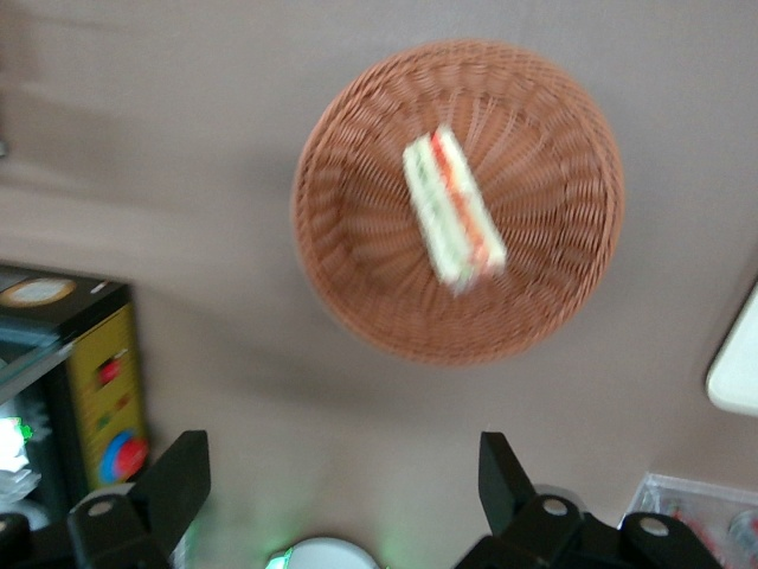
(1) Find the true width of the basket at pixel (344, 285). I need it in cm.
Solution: ~29.0cm
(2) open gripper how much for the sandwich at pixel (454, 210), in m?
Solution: ~0.056m
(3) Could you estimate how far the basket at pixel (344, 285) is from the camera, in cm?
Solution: ~46.9cm
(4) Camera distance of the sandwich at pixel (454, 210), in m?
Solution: ~0.372m
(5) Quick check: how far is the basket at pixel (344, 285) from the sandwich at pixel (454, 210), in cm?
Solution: ~15.0cm
